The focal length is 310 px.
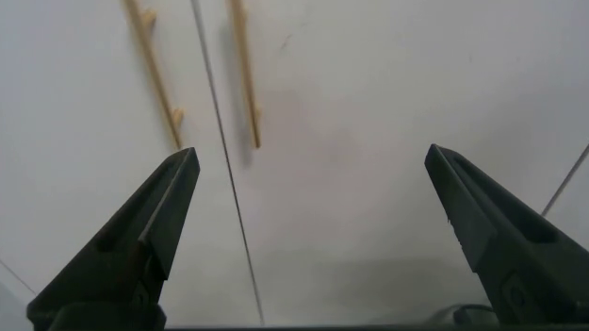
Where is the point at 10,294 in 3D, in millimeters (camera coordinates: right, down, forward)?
(-444, 203, 471)

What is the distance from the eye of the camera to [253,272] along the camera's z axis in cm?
46.2

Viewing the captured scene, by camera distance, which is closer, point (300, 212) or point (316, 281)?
point (300, 212)

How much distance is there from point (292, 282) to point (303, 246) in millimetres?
94

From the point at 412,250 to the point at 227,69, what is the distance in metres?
0.344

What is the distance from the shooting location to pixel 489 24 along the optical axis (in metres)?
0.247

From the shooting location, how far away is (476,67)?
0.269 m

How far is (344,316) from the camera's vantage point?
55.9 cm

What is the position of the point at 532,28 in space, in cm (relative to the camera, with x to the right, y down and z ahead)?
(19.3, -11.0, 25.0)

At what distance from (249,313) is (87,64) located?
46.5 cm

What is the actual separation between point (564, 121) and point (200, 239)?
1.415 ft

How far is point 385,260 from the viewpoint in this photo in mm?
448

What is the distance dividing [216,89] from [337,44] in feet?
0.368

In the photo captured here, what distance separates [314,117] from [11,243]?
0.432m

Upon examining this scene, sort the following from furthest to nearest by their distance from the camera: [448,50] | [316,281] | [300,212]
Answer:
[316,281]
[300,212]
[448,50]

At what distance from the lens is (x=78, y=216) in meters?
0.373

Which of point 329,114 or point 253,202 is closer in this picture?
point 329,114

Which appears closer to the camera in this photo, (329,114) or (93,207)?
(329,114)

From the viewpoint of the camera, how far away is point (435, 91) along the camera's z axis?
0.283 meters

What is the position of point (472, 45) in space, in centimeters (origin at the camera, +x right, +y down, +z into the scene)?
(14.8, -10.0, 25.7)

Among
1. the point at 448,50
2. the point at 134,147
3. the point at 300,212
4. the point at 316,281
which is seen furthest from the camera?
the point at 316,281

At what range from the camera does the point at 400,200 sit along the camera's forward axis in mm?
370

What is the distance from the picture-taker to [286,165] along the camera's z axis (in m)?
0.333
